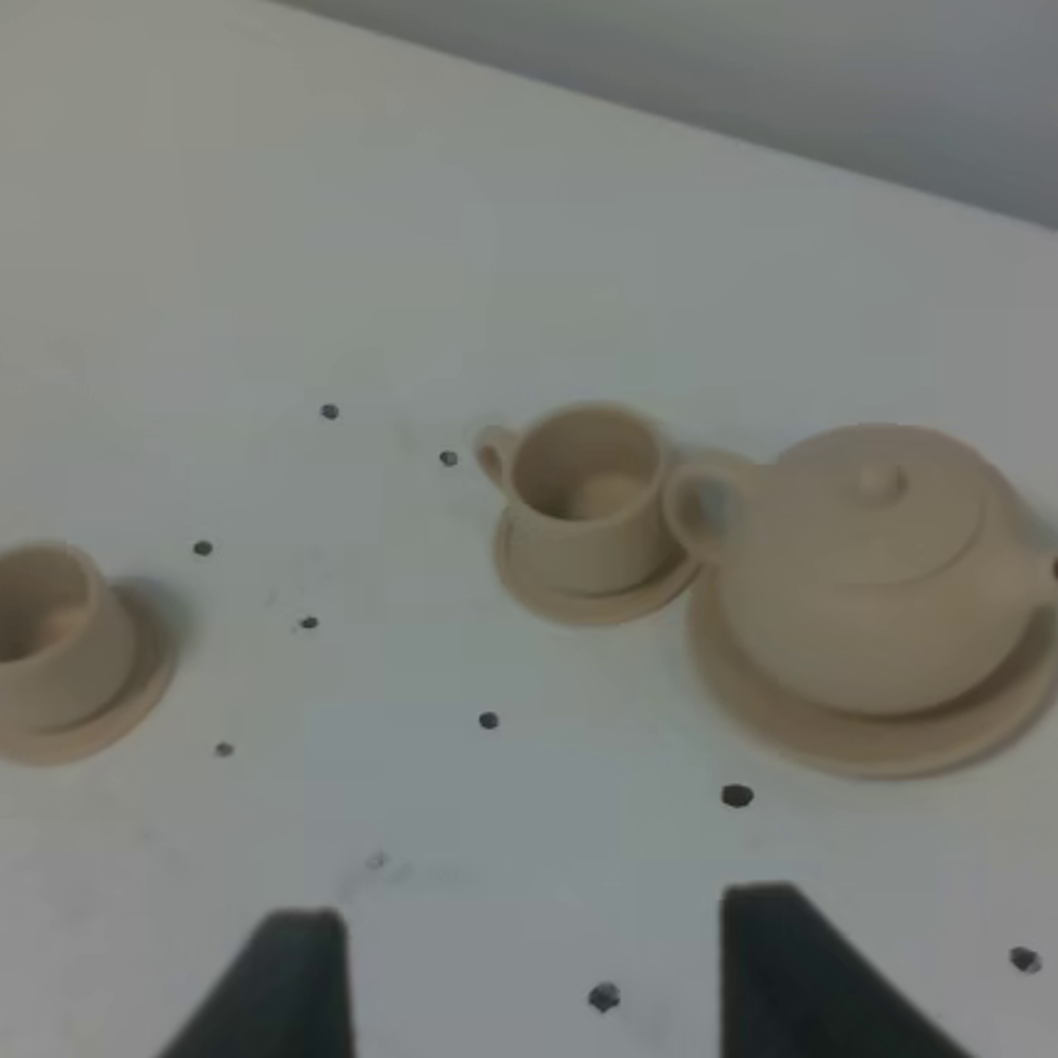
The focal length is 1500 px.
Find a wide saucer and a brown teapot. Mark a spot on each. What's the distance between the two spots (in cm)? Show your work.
Wide saucer: at (859, 740), depth ≈ 43.4 cm
Brown teapot: at (883, 596), depth ≈ 40.0 cm
Offset in the image plane ≈ 4.2 cm
Depth offset = 43.4 - 40.0 = 3.4 cm
Total distance = √(offset in the image plane² + depth offset²) = √(4.2² + 3.4²) = 5.4 cm
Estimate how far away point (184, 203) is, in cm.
67.8
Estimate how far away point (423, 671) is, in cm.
49.3
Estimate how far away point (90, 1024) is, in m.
0.440
